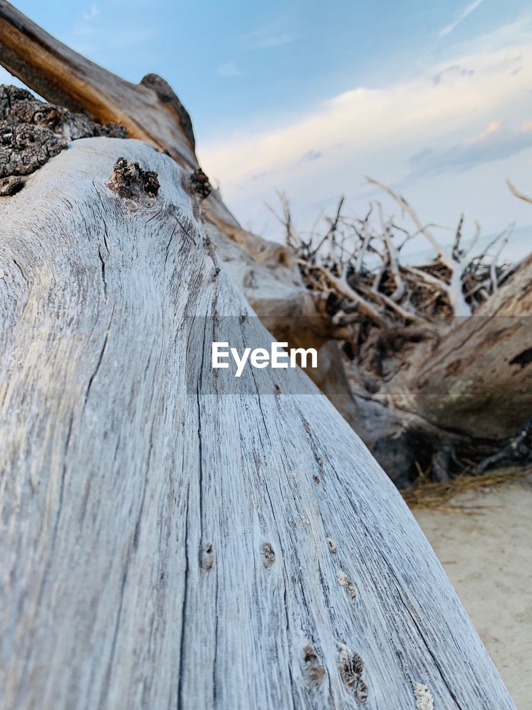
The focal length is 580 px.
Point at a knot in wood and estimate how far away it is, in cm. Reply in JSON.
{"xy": [133, 180], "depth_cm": 59.9}
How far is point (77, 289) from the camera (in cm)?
45.1
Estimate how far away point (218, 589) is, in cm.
35.8
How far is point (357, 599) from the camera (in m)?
0.402
